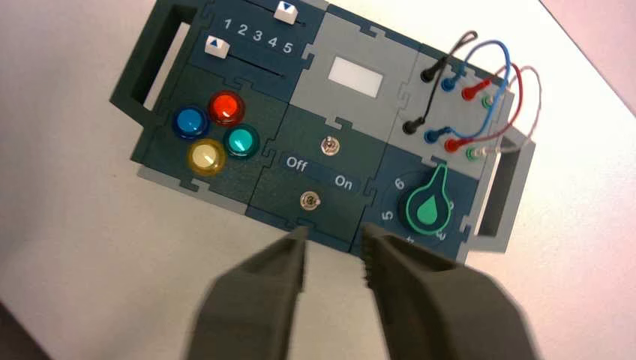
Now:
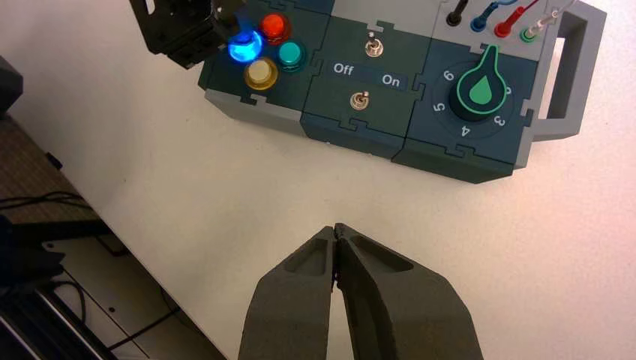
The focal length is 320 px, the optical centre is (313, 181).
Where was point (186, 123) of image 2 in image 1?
[113, 179]
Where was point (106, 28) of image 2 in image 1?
[19, 49]
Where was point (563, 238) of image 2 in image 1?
hidden
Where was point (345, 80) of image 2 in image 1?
[297, 176]
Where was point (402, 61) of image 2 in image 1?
[356, 163]
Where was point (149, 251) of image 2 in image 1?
[49, 326]
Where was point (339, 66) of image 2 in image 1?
[292, 160]
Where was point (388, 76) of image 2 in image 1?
[341, 178]
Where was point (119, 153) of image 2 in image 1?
[21, 205]
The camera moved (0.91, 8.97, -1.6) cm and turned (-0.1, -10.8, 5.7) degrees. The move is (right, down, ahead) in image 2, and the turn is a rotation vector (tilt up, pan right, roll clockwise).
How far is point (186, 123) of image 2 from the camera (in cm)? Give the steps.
Match in image 1: (113, 179)
Lens distortion: small
With the camera's turn undone = (113, 179) rotated by (0.1, 10.8, -5.7) degrees = (189, 194)
Shift in y = 194 − 123 = 71 px
Pixels from centre = 194 − 181 = 13 px
Depth = (focal length × move down − pixels from centre × move ahead) / shift = (320 × 8.97 − 13 × (-1.6)) / 71 = (2870.4 − (-20.8)) / 71 = 2891.2 / 71 = 40.7 cm
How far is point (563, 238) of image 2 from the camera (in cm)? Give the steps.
Match in image 1: hidden, so can't triangulate
Depth by eye ≈ 35.4 cm
